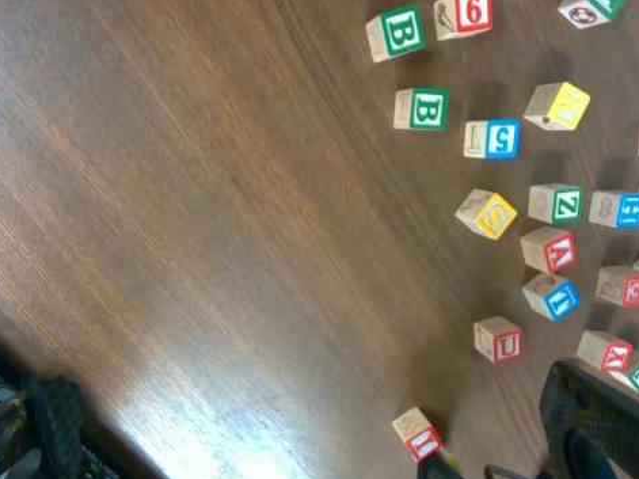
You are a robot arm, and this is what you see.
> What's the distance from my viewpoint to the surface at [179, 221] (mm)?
The surface at [179, 221] sits about 344 mm away.
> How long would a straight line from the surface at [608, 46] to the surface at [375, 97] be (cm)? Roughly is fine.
Just about 22 cm.
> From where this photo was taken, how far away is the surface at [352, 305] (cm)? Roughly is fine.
Close to 40 cm.
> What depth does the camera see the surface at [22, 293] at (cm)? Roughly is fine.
Approximately 33 cm.
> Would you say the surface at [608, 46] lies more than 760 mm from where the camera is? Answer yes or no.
No.
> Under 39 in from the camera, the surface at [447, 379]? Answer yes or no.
Yes.
